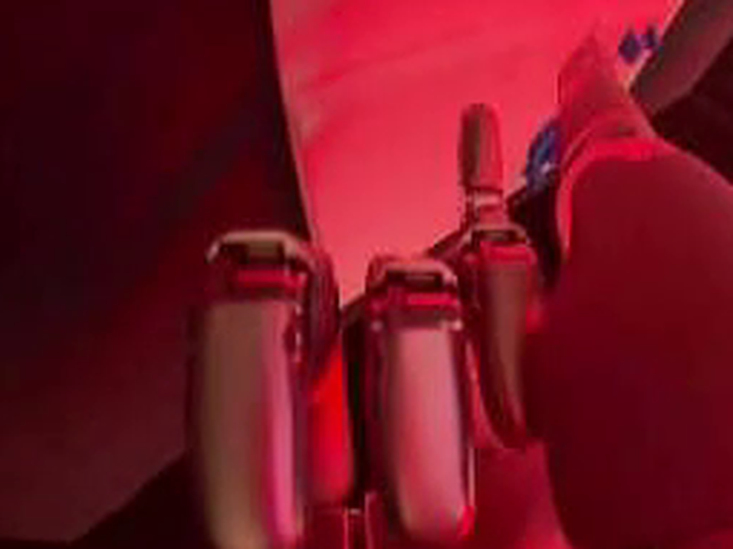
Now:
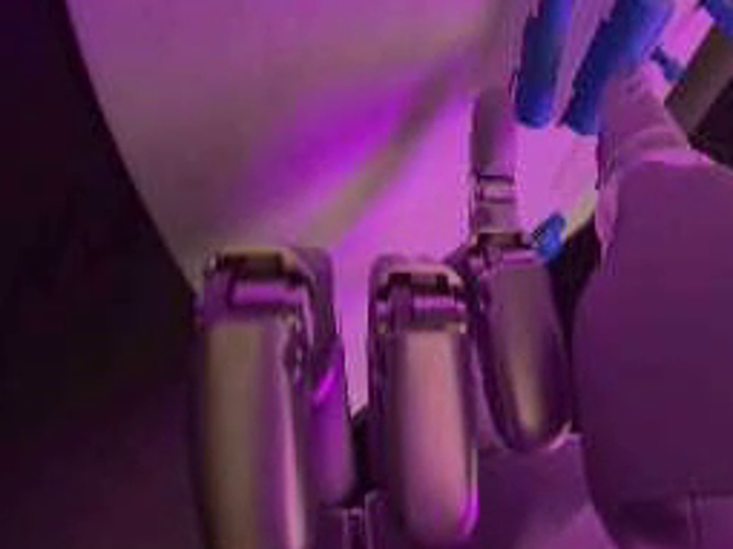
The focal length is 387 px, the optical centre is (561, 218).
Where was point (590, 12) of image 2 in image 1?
out of view
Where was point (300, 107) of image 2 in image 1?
out of view
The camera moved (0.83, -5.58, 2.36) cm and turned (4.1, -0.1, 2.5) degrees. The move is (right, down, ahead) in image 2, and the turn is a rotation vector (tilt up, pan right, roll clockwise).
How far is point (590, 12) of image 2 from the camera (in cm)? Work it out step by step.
In image 1: out of view, so can't triangulate
Depth ≈ 13.7 cm
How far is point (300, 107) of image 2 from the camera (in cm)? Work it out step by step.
In image 1: out of view, so can't triangulate
Depth ≈ 8.9 cm
